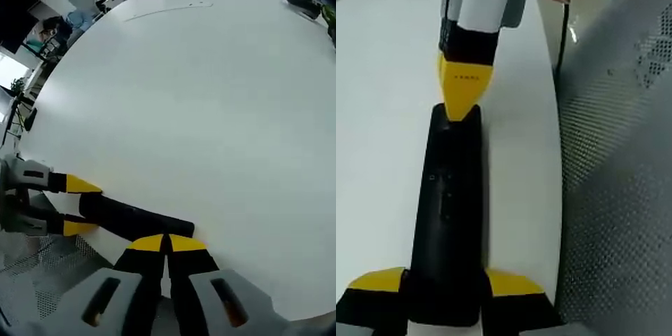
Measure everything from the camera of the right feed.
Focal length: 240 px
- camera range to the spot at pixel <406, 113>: 177 millimeters
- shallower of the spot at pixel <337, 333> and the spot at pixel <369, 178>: The spot at pixel <337, 333>
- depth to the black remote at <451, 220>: 123 millimeters
